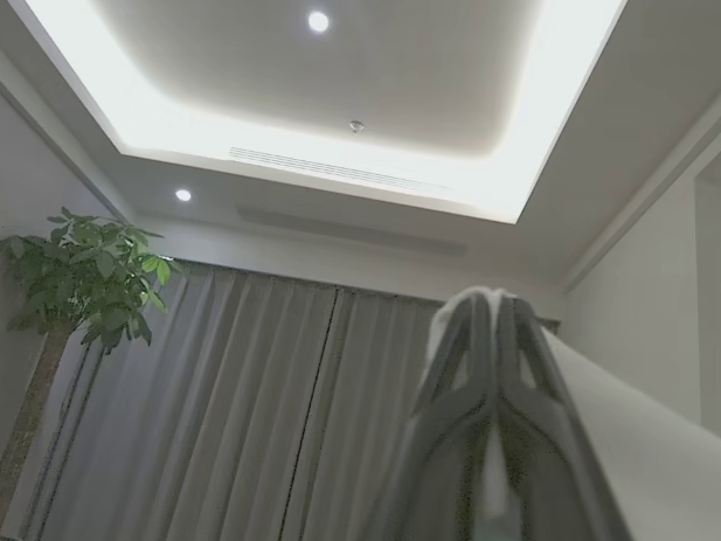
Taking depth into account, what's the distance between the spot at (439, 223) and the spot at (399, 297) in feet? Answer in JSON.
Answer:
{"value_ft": 2.3}
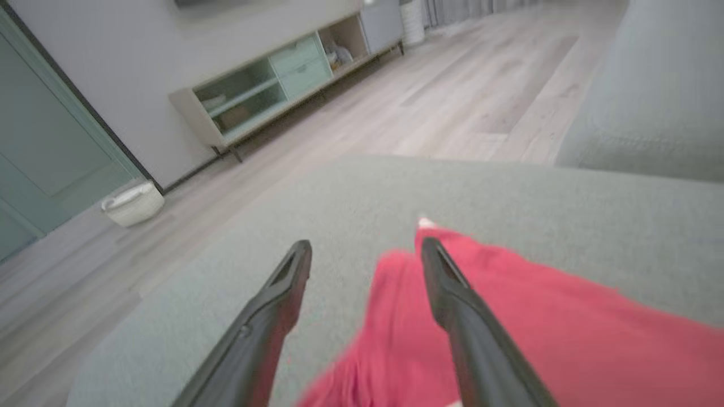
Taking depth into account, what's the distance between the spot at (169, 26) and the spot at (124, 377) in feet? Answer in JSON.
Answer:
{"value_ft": 7.0}
